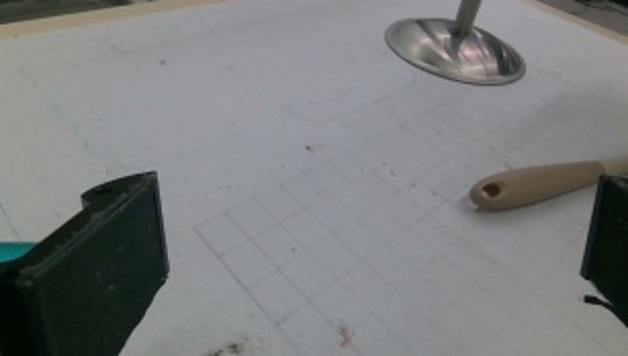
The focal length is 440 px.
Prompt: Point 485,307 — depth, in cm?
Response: Approx. 22.4 cm.

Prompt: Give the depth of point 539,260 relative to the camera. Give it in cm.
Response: Approx. 25.4 cm.

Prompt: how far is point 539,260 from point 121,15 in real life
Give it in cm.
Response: Approx. 41.1 cm.

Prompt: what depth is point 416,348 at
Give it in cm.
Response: Approx. 20.2 cm.

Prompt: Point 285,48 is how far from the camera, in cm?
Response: Approx. 41.4 cm.

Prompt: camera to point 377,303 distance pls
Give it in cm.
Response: Approx. 21.8 cm.

